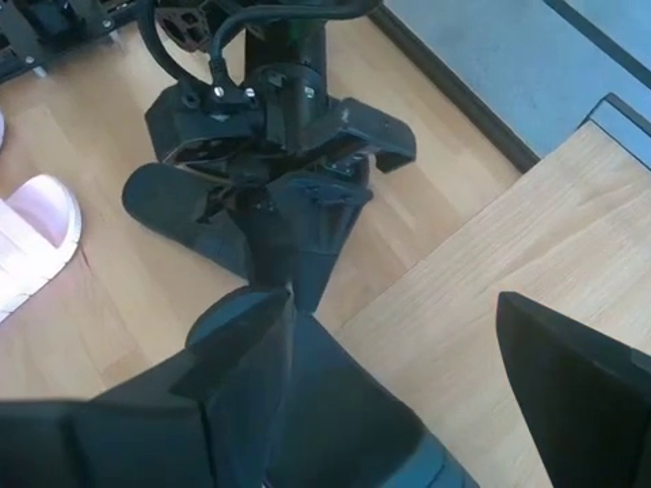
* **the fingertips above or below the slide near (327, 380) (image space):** above
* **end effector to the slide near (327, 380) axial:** 13.5 cm
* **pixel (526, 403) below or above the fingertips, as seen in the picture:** below
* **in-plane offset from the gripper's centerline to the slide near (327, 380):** left by 3.3 cm, down by 12.5 cm
